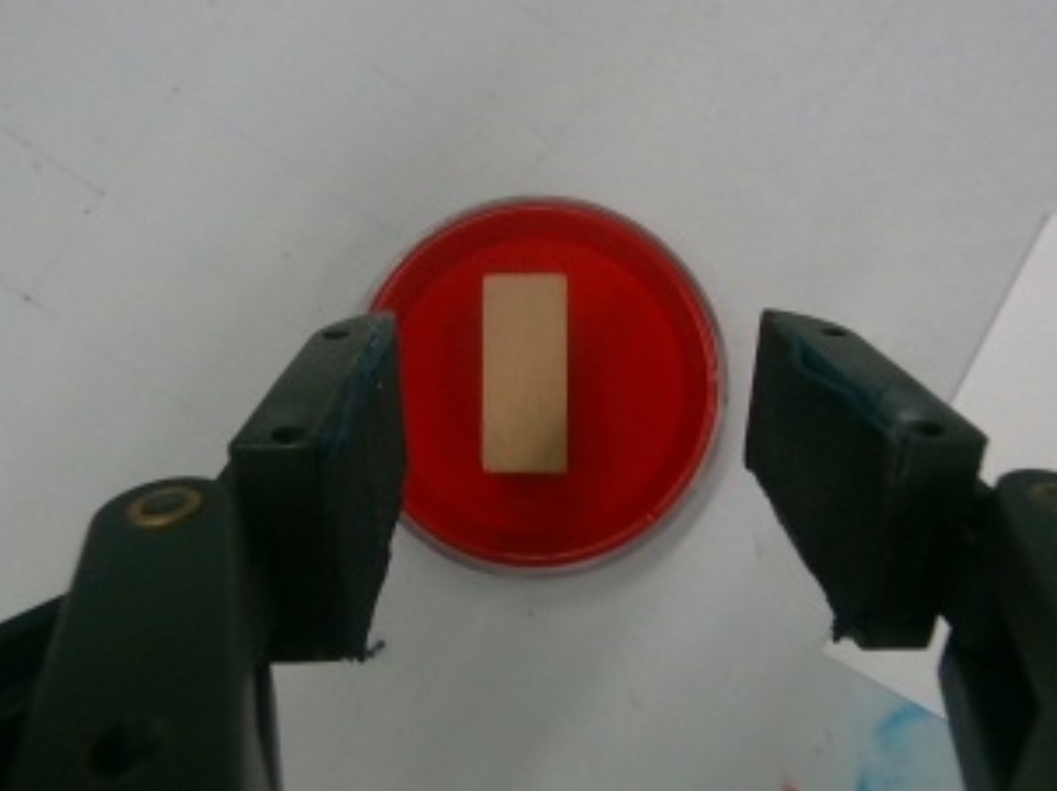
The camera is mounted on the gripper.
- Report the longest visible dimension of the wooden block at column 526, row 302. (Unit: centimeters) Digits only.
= 4
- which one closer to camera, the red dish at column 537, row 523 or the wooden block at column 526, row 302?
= wooden block
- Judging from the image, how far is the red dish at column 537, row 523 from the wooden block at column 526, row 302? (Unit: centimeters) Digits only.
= 5
